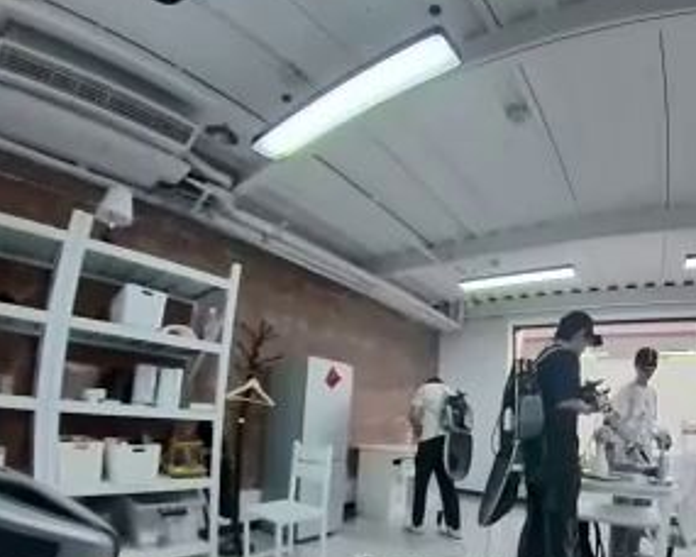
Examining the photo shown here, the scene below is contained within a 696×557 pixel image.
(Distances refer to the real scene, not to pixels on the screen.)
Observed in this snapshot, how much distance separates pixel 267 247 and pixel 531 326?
141.21 inches

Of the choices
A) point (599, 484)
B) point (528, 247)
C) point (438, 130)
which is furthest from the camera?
point (528, 247)

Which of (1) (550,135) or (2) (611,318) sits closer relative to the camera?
(1) (550,135)

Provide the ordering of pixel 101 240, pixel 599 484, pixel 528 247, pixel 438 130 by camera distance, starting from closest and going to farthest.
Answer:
1. pixel 599 484
2. pixel 101 240
3. pixel 438 130
4. pixel 528 247

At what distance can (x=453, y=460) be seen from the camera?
9.415ft

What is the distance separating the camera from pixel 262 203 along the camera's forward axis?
3.526 metres

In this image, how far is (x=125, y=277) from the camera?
235.9 centimetres

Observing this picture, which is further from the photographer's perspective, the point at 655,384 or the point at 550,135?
the point at 655,384

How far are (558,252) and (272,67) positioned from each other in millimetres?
3096

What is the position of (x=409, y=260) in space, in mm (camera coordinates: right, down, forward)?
(641, -206, 3985)

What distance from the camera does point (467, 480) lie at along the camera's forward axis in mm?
4396

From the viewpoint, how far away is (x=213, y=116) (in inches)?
96.18

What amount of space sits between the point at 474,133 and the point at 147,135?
198.3 cm

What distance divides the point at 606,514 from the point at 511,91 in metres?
2.478

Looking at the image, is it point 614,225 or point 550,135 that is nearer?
point 550,135

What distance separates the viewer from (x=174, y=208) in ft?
9.276

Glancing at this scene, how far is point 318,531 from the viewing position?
2.543 m

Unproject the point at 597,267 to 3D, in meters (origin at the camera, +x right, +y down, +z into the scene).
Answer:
(2.718, -0.265, 3.652)

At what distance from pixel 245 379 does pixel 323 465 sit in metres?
0.950

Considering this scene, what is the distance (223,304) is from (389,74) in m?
1.774

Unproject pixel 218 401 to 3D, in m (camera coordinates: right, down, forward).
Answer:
(-0.826, 0.728, 2.194)

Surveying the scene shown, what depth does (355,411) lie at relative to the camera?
3901 mm

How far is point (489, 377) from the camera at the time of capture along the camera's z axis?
187.19 inches
